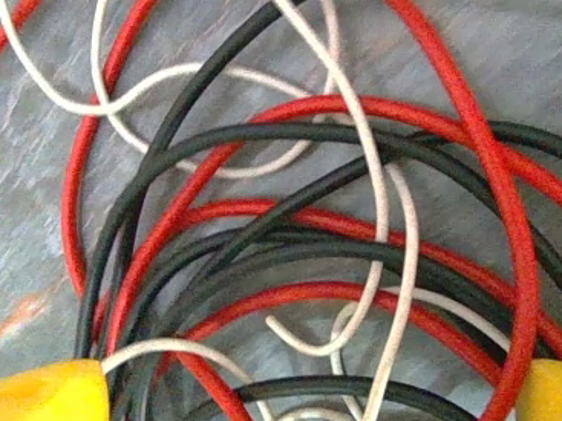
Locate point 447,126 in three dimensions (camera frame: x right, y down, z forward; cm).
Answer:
(2.7, -1.4, 9.4)

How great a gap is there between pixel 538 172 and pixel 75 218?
99 millimetres

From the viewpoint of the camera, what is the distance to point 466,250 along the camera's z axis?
0.103 meters

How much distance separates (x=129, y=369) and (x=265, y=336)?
0.028 metres

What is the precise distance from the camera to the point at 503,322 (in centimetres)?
9.6

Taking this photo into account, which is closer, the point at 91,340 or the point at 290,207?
the point at 290,207

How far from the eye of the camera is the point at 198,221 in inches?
4.79

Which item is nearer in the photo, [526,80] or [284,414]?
[526,80]

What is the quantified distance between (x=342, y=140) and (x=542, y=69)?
34 millimetres

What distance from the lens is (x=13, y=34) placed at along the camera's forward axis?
0.130 meters

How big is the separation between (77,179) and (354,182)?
0.064 m

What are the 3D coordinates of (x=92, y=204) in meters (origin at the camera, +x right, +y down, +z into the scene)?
(-0.042, -0.002, 0.136)

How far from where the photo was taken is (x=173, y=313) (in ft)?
0.385

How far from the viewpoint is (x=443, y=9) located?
0.097 m

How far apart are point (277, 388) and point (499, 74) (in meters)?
0.068

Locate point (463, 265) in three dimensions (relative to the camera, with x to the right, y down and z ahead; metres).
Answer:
(0.031, 0.009, 0.100)

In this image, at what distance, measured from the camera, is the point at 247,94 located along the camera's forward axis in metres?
0.115

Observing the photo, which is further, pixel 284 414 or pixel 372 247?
pixel 284 414

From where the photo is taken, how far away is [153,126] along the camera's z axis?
0.412ft

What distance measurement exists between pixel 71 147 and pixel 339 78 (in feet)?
0.224

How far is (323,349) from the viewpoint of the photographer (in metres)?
0.113
